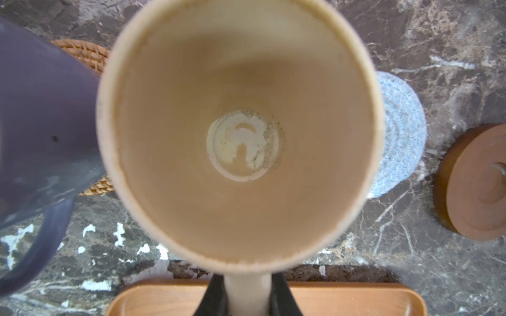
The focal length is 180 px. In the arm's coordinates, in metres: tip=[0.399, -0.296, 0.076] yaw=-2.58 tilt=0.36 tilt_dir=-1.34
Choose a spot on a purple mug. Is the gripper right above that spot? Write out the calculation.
Purple mug: pixel (41, 123)
Spot straight below the gripper: (235, 208)
Offset right in the image ≈ -0.074 m
Offset up in the image ≈ 0.066 m
Image right, in the arm's axes = (cos(yaw), sin(yaw)) = (cos(-2.58), sin(-2.58)) = (-0.846, -0.533)
Image up, in the arm's axes = (-sin(yaw), cos(yaw)) = (0.533, -0.846)
Move = offset right · image right + offset up · image up = -0.074 · (-0.846, -0.533) + 0.066 · (0.533, -0.846) = (0.098, -0.016) m
Target = tip + move = (0.399, -0.296) + (0.098, -0.016) = (0.497, -0.312) m
Distance to move = √(0.098² + (-0.016)²) = 0.099 m
Lined up (within 0.02 m)? 0.099 ≥ 0.02, so no
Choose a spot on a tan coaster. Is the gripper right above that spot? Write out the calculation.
Tan coaster: pixel (82, 53)
Spot straight below the gripper: (235, 208)
Offset right in the image ≈ -0.108 m
Offset up in the image ≈ 0.115 m
Image right, in the arm's axes = (cos(yaw), sin(yaw)) = (cos(-2.58), sin(-2.58)) = (-0.846, -0.533)
Image up, in the arm's axes = (-sin(yaw), cos(yaw)) = (0.533, -0.846)
Move = offset right · image right + offset up · image up = -0.108 · (-0.846, -0.533) + 0.115 · (0.533, -0.846) = (0.153, -0.040) m
Target = tip + move = (0.399, -0.296) + (0.153, -0.040) = (0.552, -0.336) m
Distance to move = √(0.153² + (-0.040)²) = 0.158 m
Lined up (within 0.02 m)? 0.158 ≥ 0.02, so no
